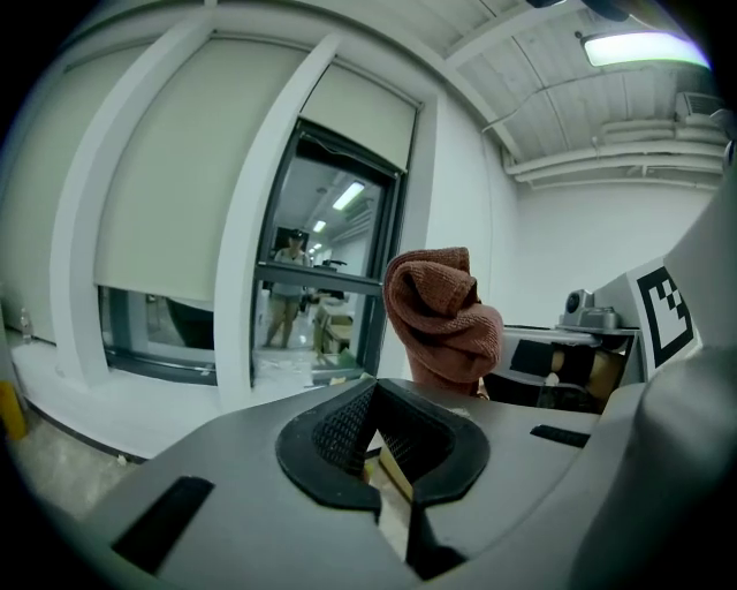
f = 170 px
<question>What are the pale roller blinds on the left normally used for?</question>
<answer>Blocking light through windows</answer>
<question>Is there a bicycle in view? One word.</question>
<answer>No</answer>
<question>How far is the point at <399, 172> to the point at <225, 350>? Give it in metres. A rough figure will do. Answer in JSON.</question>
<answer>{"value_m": 1.34}</answer>
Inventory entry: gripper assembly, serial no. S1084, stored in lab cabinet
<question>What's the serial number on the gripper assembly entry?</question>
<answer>S1084</answer>
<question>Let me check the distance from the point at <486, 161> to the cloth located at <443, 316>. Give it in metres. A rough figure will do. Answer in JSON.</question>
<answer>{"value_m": 1.88}</answer>
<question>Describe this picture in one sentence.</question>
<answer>A fisheye view over a gripper with black fingertips shows a bunched-up reddish-brown cloth in a white-walled room with windows and blinds.</answer>
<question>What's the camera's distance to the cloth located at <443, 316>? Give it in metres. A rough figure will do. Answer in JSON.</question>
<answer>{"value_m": 0.08}</answer>
